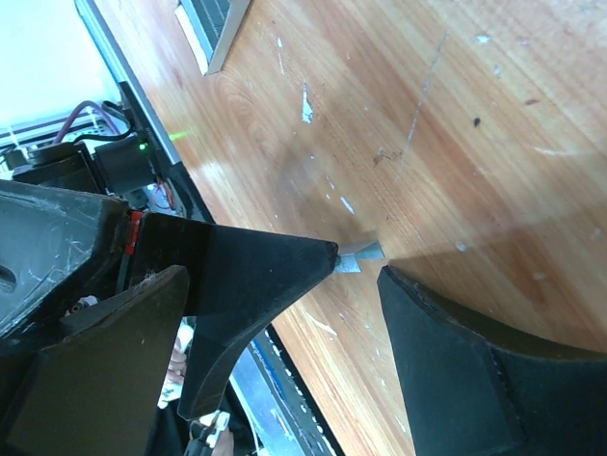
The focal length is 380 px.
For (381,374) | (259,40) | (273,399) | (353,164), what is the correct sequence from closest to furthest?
(353,164)
(259,40)
(381,374)
(273,399)

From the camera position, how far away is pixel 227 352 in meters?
0.178

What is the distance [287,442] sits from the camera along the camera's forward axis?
1.667 feet

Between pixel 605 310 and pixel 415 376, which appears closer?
pixel 605 310

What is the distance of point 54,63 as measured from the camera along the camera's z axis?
0.628 meters

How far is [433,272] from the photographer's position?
5.01 inches

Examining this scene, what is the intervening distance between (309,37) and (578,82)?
89mm

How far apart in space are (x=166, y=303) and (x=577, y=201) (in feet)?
0.391

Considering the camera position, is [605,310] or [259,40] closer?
[605,310]

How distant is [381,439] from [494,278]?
0.168 meters

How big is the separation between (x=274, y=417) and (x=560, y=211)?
52.3 centimetres

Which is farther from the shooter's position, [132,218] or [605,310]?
[132,218]

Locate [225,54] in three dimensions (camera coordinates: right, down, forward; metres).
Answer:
(-0.040, -0.090, 0.192)

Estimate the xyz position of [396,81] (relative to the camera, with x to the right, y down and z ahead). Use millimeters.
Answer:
(27, -42, 107)

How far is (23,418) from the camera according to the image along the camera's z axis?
0.062 metres

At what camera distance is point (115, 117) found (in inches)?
18.90

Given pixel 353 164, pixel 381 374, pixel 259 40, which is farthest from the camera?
pixel 381 374

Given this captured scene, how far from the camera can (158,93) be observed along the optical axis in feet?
1.156

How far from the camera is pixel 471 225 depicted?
0.347 feet

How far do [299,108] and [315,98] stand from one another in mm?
15

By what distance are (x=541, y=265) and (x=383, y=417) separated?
155mm

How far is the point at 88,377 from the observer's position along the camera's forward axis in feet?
0.264

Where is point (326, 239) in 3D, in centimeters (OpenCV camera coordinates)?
(1.1, 0.6, 18.4)
